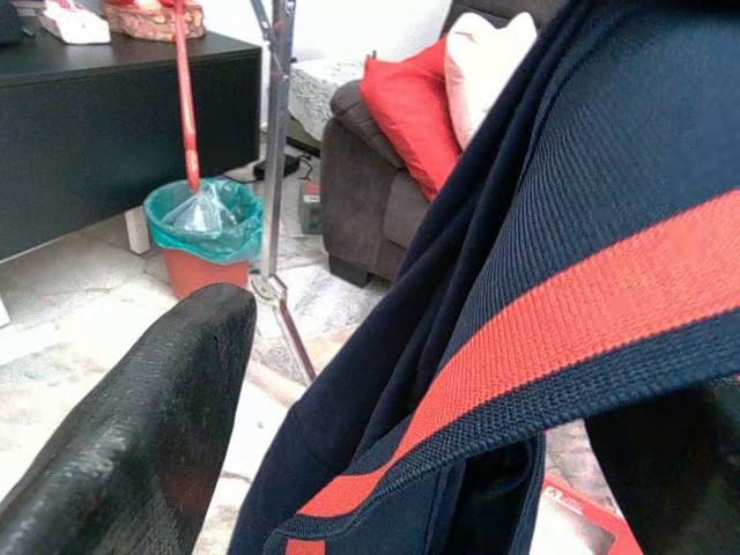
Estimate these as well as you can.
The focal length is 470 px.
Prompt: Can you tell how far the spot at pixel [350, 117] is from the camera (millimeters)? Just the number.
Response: 1043

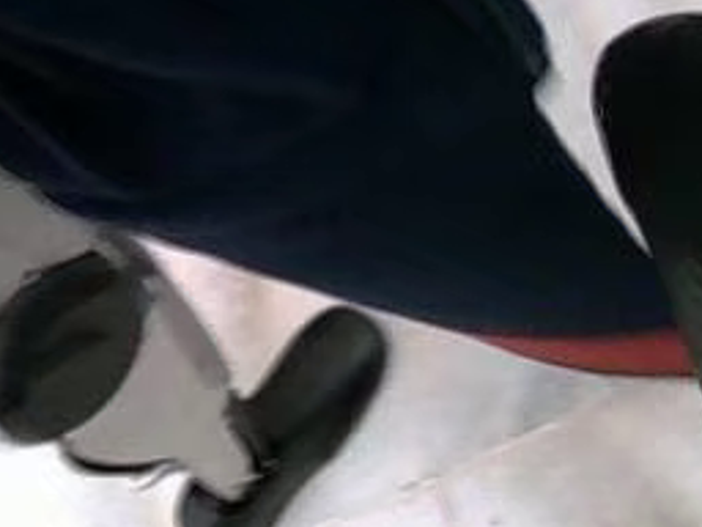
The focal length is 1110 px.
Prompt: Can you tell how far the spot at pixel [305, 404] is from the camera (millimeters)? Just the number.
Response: 696

